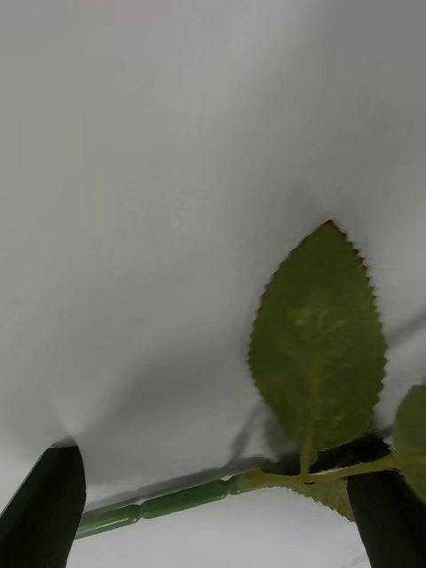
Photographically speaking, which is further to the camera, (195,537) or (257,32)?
(195,537)

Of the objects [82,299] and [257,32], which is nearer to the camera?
[257,32]

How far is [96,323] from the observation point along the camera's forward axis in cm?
7.9

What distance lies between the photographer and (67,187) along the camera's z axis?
0.063m

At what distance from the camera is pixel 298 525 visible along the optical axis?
0.131m

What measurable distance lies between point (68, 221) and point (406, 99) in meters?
0.066

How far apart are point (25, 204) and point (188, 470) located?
90 millimetres

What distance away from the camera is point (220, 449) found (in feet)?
0.345

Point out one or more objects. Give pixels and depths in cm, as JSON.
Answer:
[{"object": "green stem", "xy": [160, 506], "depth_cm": 11.5}, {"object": "leaf", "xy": [318, 342], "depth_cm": 8.3}]

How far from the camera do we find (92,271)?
7.2 centimetres

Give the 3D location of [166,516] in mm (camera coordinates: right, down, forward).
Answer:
(-14, 79, 118)

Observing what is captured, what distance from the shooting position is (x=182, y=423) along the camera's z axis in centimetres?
9.8

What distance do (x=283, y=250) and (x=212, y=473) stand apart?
7.7 cm

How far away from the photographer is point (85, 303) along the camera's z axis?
0.247 feet

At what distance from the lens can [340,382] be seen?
8.9cm

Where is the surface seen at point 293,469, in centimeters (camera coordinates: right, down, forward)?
(2.7, 5.8, 11.0)

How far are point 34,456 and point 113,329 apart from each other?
5.3 cm
